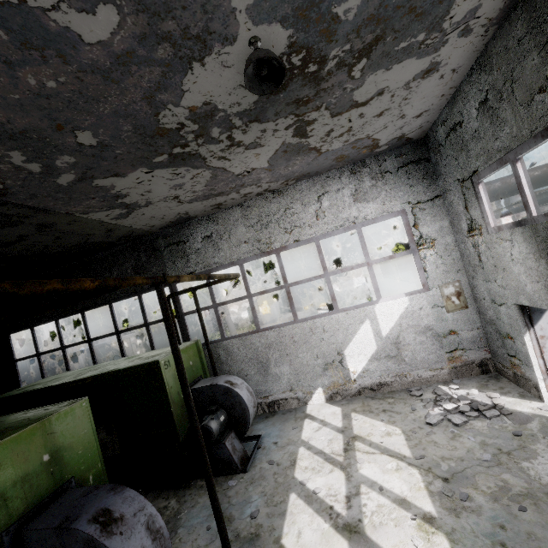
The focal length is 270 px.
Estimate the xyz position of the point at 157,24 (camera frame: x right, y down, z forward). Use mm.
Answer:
(-1217, -2617, 2873)

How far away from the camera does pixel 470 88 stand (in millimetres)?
5328

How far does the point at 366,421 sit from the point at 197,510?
428cm

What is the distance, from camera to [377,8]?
11.1ft

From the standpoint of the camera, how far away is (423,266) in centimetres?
794

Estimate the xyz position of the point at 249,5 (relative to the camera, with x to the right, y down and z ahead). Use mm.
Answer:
(-262, -2880, 2939)

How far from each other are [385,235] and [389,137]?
7.66 metres

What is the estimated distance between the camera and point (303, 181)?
864 centimetres

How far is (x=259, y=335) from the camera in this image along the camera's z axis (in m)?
9.02

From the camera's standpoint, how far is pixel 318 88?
4.56 metres

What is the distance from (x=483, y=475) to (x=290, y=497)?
334cm

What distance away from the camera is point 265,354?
8992 millimetres

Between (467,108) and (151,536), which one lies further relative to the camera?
(467,108)

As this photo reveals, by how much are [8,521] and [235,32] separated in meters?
6.37

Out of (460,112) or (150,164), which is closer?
(150,164)

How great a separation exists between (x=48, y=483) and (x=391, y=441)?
20.1 ft

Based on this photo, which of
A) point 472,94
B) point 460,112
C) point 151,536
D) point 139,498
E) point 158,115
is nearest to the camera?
point 151,536

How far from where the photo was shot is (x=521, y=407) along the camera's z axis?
5.92 metres

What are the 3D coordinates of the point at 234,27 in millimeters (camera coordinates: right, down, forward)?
(-456, -2816, 3135)

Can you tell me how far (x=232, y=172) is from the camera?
6.74m

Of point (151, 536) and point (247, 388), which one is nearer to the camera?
point (151, 536)

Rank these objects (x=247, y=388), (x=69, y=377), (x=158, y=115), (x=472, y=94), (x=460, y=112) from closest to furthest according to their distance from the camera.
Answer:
(x=158, y=115) < (x=472, y=94) < (x=460, y=112) < (x=247, y=388) < (x=69, y=377)

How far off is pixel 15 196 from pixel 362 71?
6.66 meters
